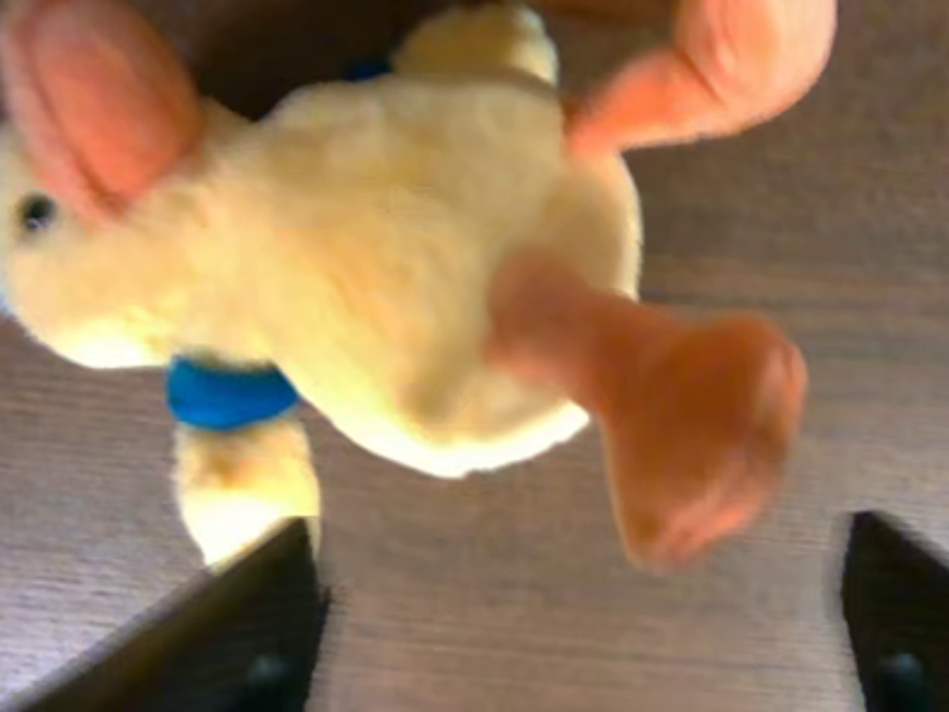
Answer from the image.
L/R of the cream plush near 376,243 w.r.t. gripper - Left.
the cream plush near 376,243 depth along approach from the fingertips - 0.037 m.
